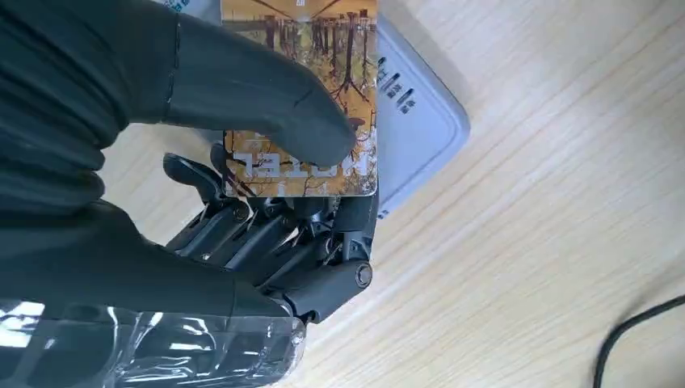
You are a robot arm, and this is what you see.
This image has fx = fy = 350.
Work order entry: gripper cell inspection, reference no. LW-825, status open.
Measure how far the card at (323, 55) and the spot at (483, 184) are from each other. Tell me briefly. Best guess: 10.8 cm.
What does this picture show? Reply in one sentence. A black robotic hand holds a card with a picture of trees on it above a light wood-grain surface, with a pale grey plastic device lying behind it.
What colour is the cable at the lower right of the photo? Black
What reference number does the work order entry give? The work order gives the reference number LW-825.
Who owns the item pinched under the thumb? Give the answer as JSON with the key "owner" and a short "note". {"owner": null, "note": "The photo doesn't show who owns it, so I can't tell."}
